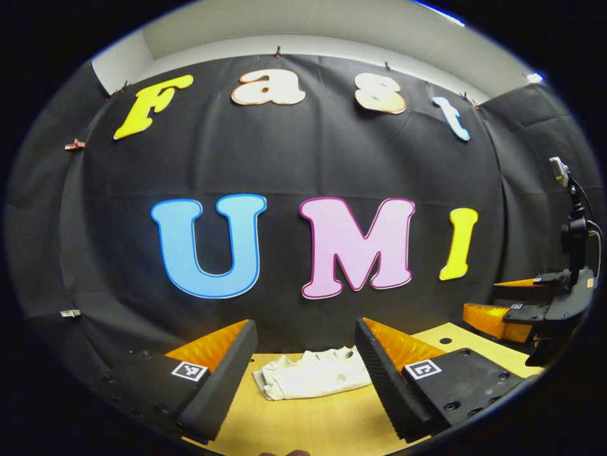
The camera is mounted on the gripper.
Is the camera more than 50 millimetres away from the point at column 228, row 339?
yes
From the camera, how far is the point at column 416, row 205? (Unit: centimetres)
around 54.3 centimetres
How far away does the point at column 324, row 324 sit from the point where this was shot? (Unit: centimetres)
around 55.2 centimetres
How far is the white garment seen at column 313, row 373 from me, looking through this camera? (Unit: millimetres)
around 468 millimetres
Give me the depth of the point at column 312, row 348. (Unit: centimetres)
around 57.6 centimetres
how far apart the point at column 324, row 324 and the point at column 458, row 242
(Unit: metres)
around 0.559 metres
